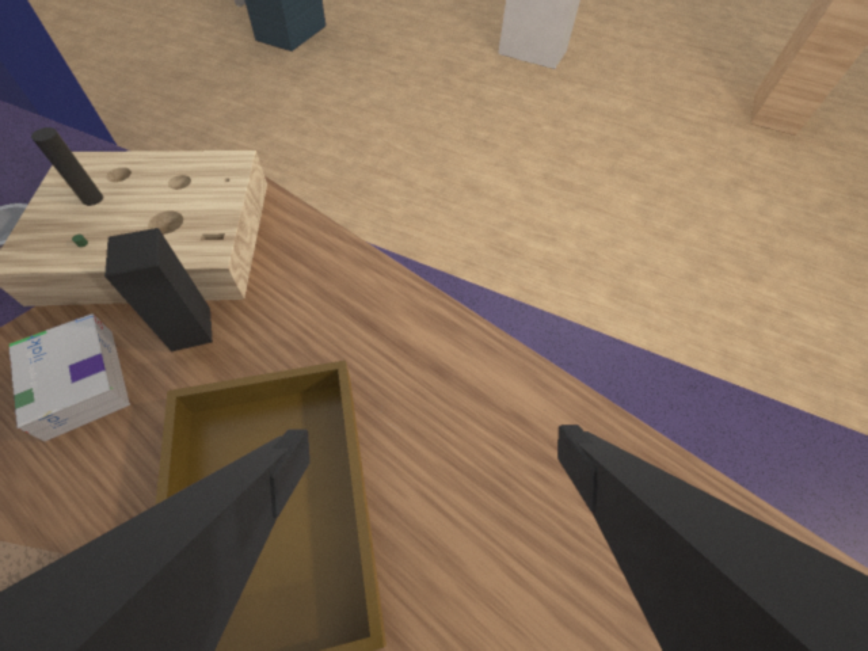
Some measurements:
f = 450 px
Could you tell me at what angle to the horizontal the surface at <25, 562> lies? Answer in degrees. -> 90
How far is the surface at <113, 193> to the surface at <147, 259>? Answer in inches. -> 6.3
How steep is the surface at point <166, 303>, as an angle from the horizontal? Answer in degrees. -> 90
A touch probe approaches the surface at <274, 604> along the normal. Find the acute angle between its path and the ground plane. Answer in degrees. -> 90
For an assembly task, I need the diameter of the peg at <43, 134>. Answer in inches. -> 0.7
